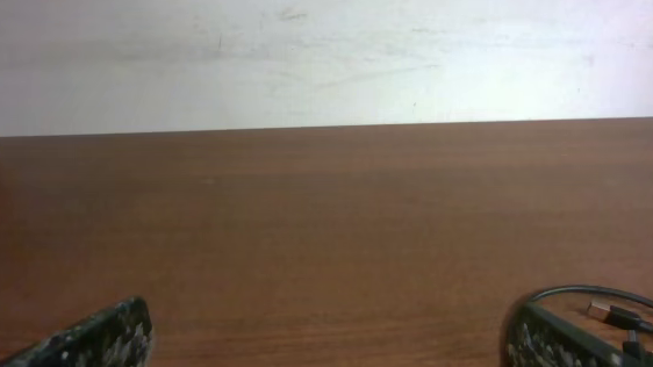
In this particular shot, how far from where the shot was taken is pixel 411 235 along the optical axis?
382 mm

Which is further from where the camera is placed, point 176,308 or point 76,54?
point 76,54

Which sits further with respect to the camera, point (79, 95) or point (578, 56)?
point (79, 95)

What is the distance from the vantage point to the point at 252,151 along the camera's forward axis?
562 mm

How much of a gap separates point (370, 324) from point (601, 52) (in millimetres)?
564

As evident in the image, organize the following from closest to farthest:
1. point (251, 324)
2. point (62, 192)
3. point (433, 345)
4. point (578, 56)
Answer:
1. point (433, 345)
2. point (251, 324)
3. point (62, 192)
4. point (578, 56)

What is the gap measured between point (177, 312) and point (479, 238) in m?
0.286

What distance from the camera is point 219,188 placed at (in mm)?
475

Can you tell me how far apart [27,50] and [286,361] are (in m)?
0.605

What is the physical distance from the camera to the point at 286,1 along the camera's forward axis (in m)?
0.531

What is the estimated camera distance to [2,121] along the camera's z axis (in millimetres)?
627

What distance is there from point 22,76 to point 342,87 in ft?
1.604

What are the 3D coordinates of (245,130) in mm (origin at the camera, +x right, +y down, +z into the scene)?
(-132, -87, 626)

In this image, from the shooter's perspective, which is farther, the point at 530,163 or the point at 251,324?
the point at 530,163

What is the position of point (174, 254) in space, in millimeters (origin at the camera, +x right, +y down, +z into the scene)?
(-148, 70, 373)

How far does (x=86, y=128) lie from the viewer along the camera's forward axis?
2.078 feet

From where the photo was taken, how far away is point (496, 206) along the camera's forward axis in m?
0.417

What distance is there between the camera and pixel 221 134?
62.1 cm

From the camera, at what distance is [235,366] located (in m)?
0.267

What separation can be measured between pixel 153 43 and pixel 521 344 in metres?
0.611

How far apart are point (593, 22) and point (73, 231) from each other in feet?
2.410

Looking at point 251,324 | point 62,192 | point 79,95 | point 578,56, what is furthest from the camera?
point 79,95

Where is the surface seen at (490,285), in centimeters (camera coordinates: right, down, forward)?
(14.2, 8.8, 31.9)
